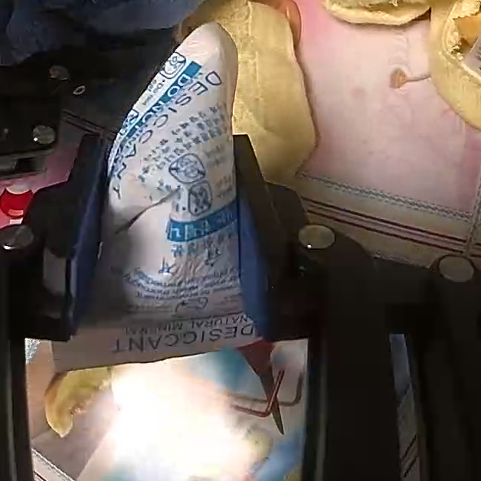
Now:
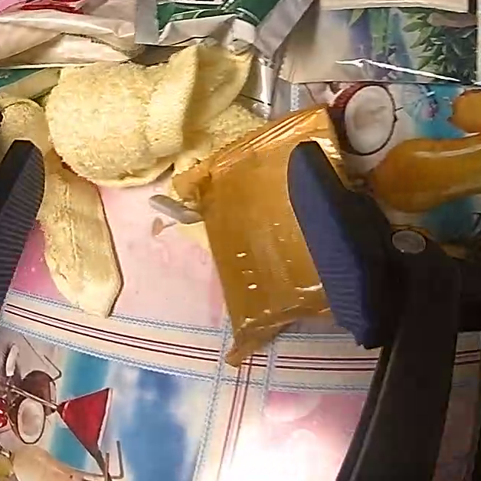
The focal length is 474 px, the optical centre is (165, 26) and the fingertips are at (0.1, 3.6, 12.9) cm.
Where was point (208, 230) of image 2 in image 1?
out of view
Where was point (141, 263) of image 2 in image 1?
[373, 117]
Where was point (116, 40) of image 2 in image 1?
out of view
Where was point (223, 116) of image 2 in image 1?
out of view
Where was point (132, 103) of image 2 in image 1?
out of view
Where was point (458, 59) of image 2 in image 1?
out of view
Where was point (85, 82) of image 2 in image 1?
out of view
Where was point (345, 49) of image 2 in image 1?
out of view
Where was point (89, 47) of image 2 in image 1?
out of view
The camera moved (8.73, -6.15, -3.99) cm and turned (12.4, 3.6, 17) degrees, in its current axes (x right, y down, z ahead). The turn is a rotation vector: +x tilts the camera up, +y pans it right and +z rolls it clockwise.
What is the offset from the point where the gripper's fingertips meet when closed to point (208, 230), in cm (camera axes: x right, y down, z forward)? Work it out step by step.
Match in image 1: out of view, so can't triangulate
Depth ~ 15.2 cm
Right of the camera ~ 1.5 cm
Down from the camera ~ 7.0 cm
From the fingertips = (right, down, depth) - fingertips = (1.5, 7.0, 15.2) - (0.1, 3.6, 12.9) = (1.4, 3.4, 2.3) cm
Would closing now pinch that exact spot? no
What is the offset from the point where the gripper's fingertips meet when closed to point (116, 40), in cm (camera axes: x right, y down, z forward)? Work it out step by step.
Match in image 1: out of view, so can't triangulate
Depth ~ 22.8 cm
Right of the camera = (x - centre x) * depth / focal length = (116 - 165) * 22.8 / 474 = -2.4 cm
Down from the camera = (y - centre y) * depth / focal length = (40 - 26) * 22.8 / 474 = 0.7 cm
From the fingertips = (right, down, depth) - fingertips = (-2.4, 0.7, 22.8) - (0.1, 3.6, 12.9) = (-2.5, -2.9, 9.9) cm
Would closing now pinch that exact spot? no
